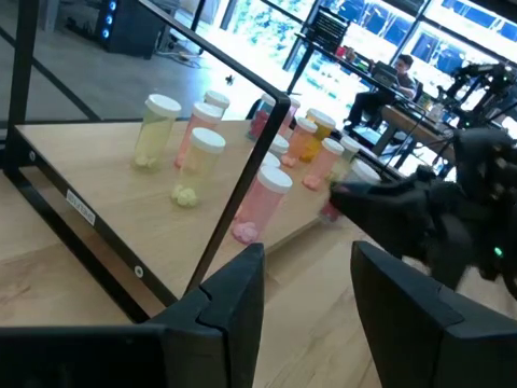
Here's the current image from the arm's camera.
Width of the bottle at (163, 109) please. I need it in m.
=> 0.022
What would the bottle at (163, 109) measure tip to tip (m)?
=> 0.067
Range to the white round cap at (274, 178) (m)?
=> 0.265
